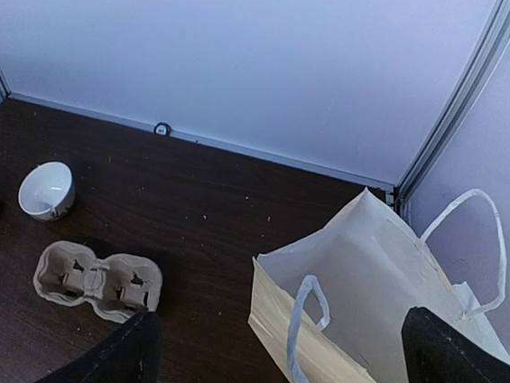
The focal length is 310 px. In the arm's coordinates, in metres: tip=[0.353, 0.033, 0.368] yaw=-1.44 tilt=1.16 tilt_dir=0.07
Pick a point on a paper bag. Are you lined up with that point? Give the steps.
Paper bag: at (375, 272)
Where the gripper would land if lowered straight down: (248, 380)
Error right in the image ≈ 0.109 m
Error up in the image ≈ 0.086 m
Image right, in the arm's axes = (cos(yaw), sin(yaw)) = (cos(-1.44), sin(-1.44)) = (0.130, -0.991)
Image up, in the arm's axes = (-sin(yaw), cos(yaw)) = (0.991, 0.130)
Move = error right × image right + error up × image up = 0.109 × (0.130, -0.991) + 0.086 × (0.991, 0.130) = (0.099, -0.097) m
Target = tip + move = (0.353, 0.033) + (0.099, -0.097) = (0.452, -0.064) m
Distance to move = √(0.099² + (-0.097)²) = 0.139 m
Lined up (within 0.02 m)? 0.139 ≥ 0.02, so no
